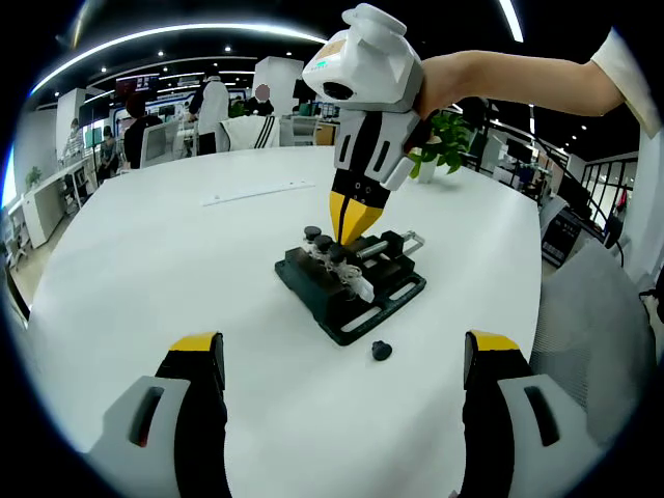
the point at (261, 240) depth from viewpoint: 13 inches
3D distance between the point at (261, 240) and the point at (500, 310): 15 inches
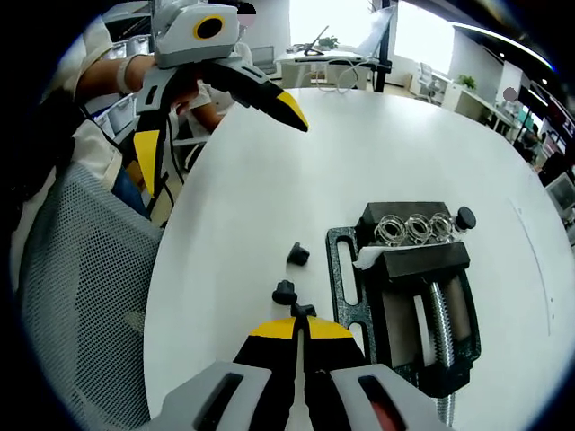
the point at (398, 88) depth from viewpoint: 108 inches
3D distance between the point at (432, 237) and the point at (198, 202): 9 inches
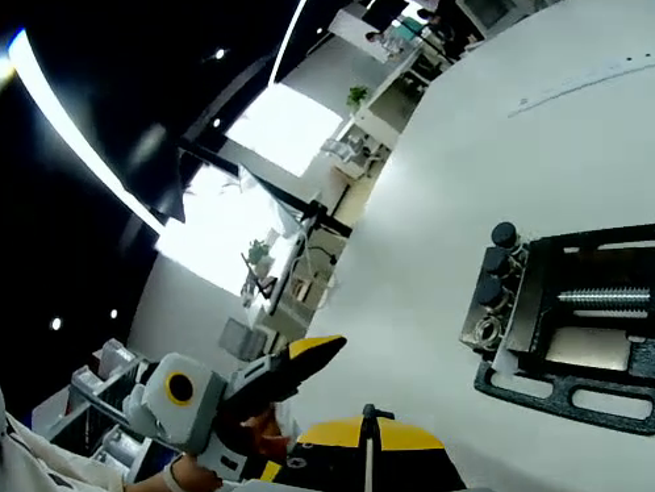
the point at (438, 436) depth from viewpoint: 7 inches
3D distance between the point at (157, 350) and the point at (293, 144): 152 inches
